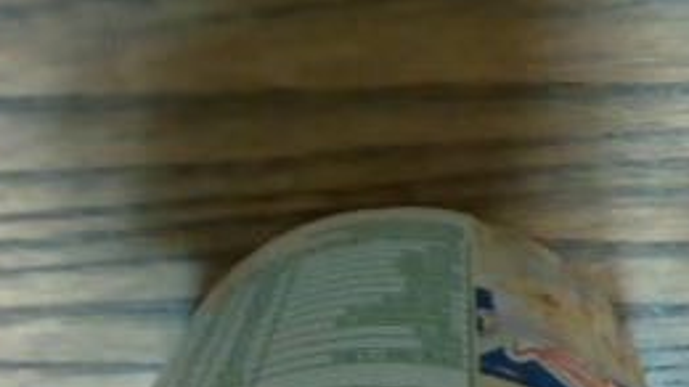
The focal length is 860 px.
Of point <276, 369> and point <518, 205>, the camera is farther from point <518, 205>.
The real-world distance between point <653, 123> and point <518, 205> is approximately two centimetres.
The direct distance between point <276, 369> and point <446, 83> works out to five centimetres.
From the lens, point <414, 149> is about eleven centimetres away.
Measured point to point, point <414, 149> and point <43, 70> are five centimetres apart.
